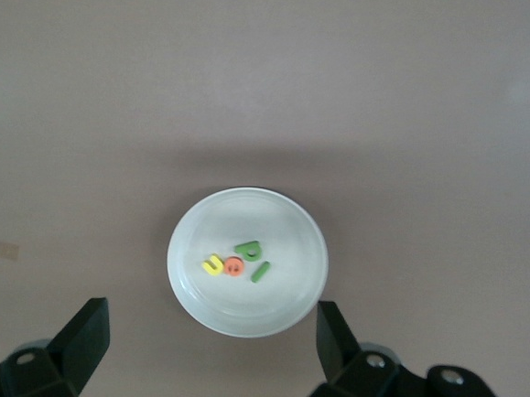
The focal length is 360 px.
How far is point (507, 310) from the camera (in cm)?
45.9
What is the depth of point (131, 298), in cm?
48.2
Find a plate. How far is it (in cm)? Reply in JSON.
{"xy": [235, 305], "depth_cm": 46.8}
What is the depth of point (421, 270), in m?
0.455
